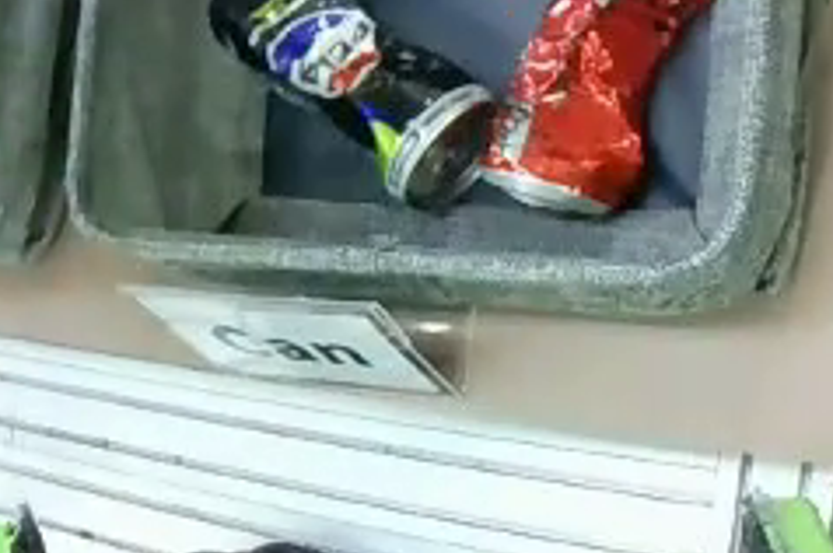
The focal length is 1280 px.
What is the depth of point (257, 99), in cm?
58.1
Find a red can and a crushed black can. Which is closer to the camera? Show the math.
Red can: at (565, 152), depth ≈ 46.4 cm
Crushed black can: at (295, 26), depth ≈ 51.7 cm
Depths: 46.4 < 51.7
Closer to the camera: red can
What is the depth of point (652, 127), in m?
0.480
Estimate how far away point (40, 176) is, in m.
0.619
